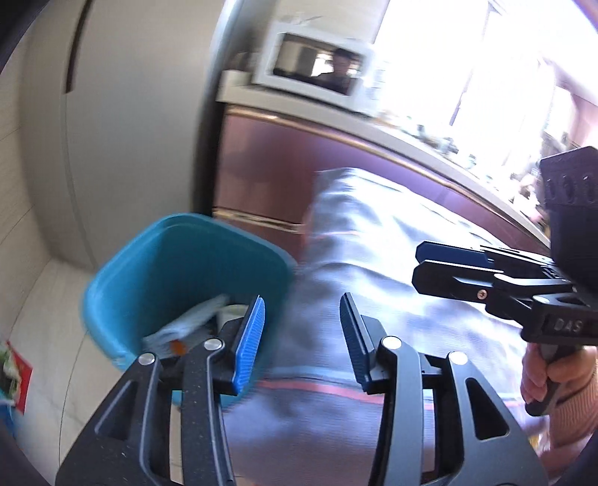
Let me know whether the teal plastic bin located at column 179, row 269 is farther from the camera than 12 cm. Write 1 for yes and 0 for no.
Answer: 1
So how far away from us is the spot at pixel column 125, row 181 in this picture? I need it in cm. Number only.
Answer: 48.5
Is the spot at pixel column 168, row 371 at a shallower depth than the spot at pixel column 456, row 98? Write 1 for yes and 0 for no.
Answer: 1
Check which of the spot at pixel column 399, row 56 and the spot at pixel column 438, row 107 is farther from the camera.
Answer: spot at pixel column 438, row 107
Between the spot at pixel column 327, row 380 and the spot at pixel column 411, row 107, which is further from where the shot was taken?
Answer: spot at pixel column 411, row 107
